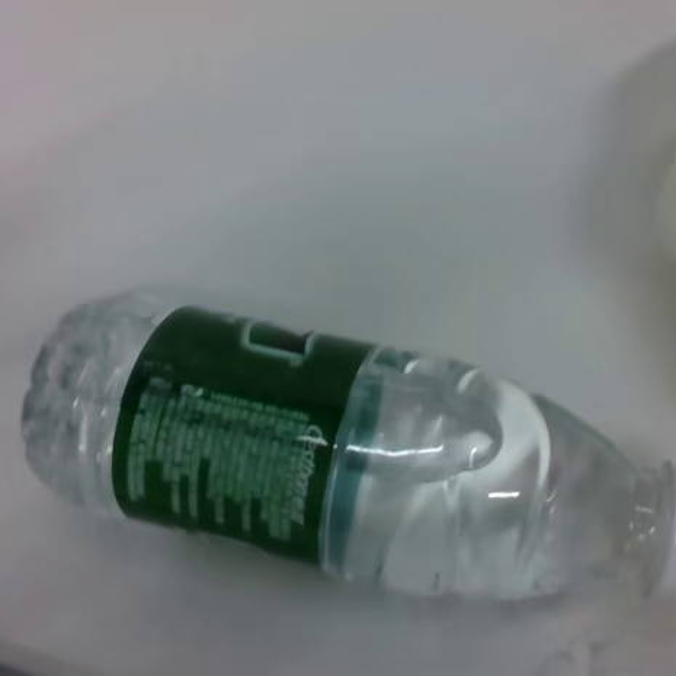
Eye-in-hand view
If I poke the right side of the green label at [231, 403], as seen in the image, does it move closer to the bottle at [393, 468]?
1. no
2. yes
Answer:
1
If you widened the canvas to add room next to the bottle at [393, 468] on the side away from the green label at [231, 403], which edge would you extend, left or right?
1. right
2. left
Answer:
1
